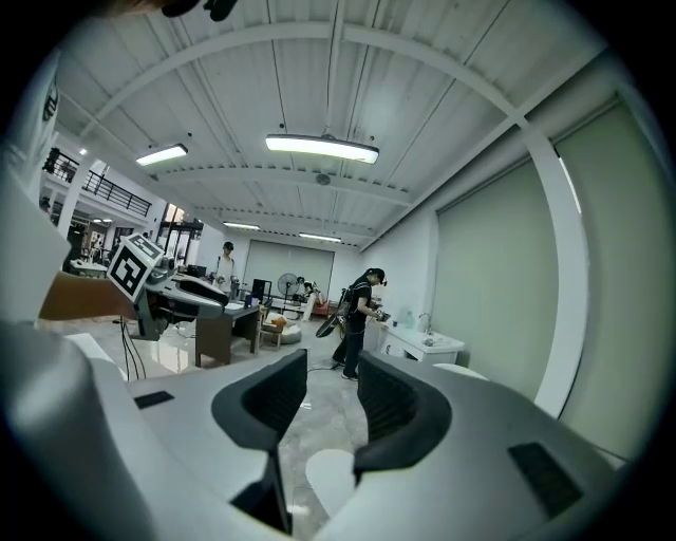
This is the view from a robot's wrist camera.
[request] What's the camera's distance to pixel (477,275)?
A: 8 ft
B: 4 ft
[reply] B
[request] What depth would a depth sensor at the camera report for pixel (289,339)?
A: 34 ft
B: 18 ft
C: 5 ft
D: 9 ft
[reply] D
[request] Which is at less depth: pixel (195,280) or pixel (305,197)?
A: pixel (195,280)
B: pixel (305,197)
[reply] A
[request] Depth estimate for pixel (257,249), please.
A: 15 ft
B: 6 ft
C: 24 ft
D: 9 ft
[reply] A
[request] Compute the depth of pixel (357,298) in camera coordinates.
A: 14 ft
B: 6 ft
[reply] B
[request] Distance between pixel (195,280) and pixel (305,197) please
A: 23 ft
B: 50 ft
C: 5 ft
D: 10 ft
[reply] D
